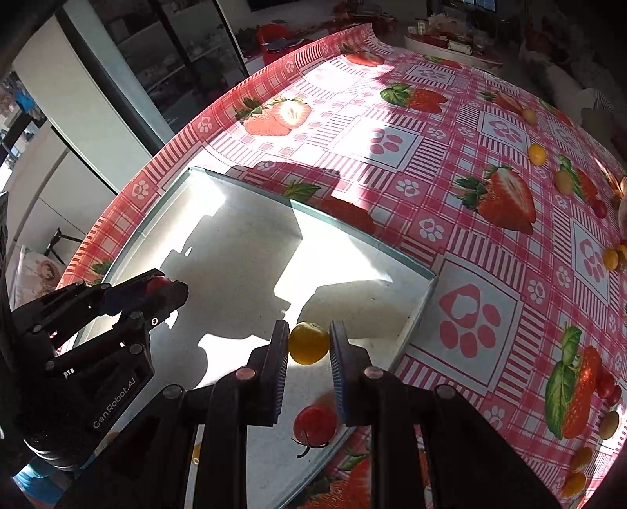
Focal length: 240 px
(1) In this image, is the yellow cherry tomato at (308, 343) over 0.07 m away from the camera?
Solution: yes
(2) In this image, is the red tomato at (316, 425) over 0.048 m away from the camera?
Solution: yes
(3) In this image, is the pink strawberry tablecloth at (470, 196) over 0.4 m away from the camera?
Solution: no
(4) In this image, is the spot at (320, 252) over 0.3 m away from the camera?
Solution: no
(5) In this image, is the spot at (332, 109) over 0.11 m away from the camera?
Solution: yes
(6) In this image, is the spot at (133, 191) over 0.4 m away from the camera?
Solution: no
